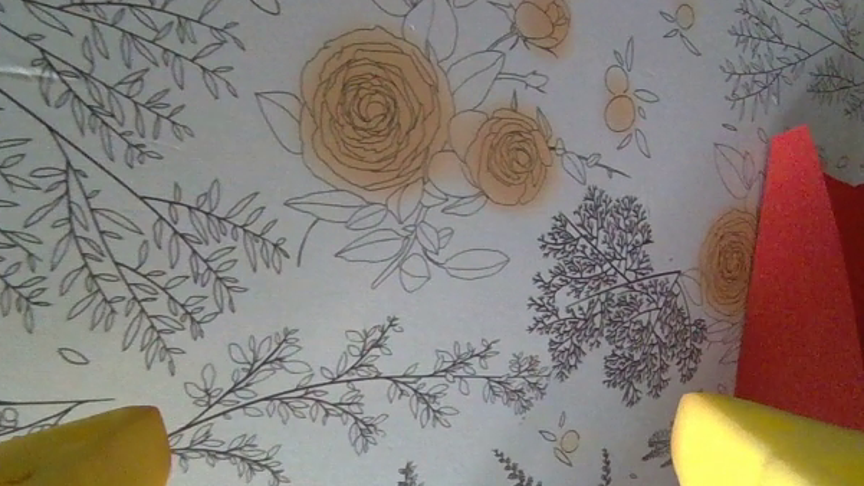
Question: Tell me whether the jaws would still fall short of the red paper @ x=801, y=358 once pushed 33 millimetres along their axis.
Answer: yes

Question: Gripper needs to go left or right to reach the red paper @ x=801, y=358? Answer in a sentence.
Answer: Pretty sure it's right.

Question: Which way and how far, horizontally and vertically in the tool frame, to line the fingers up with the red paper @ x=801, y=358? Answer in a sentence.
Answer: Move the gripper 129 millimetres right and 50 millimetres down.

